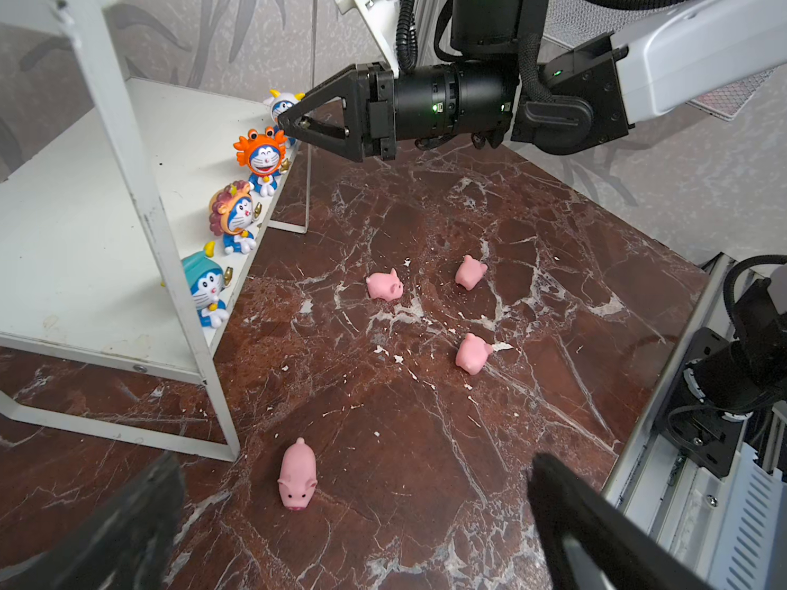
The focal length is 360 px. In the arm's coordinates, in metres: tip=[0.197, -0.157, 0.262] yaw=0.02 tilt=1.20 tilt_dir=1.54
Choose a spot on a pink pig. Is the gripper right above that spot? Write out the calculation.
Pink pig: at (297, 482)
Going straight down, the gripper lands at: (312, 568)
Offset right in the picture ≈ -0.018 m
Offset up in the picture ≈ 0.051 m
Picture right, in the arm's axes = (cos(yaw), sin(yaw)) = (cos(0.02), sin(0.02)) = (1.000, 0.020)
Picture up, in the arm's axes = (-sin(yaw), cos(yaw)) = (-0.020, 1.000)
Move = offset right · picture right + offset up · picture up = -0.018 · (1.000, 0.020) + 0.051 · (-0.020, 1.000) = (-0.019, 0.051) m
New position = tip + move = (0.197, -0.157) + (-0.019, 0.051) = (0.178, -0.106) m
Length of the move = √((-0.019)² + 0.051²) = 0.054 m
Lined up (within 0.02 m)? 0.054 ≥ 0.02, so no
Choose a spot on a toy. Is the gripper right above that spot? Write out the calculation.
Toy: at (261, 147)
Going straight down, the gripper lands at: (312, 568)
Offset right in the picture ≈ -0.065 m
Offset up in the picture ≈ 0.225 m
Picture right, in the arm's axes = (cos(yaw), sin(yaw)) = (cos(0.02), sin(0.02)) = (1.000, 0.020)
Picture up, in the arm's axes = (-sin(yaw), cos(yaw)) = (-0.020, 1.000)
Move = offset right · picture right + offset up · picture up = -0.065 · (1.000, 0.020) + 0.225 · (-0.020, 1.000) = (-0.070, 0.224) m
New position = tip + move = (0.197, -0.157) + (-0.070, 0.224) = (0.127, 0.067) m
Length of the move = √((-0.070)² + 0.224²) = 0.235 m
Lined up (within 0.02 m)? 0.235 ≥ 0.02, so no
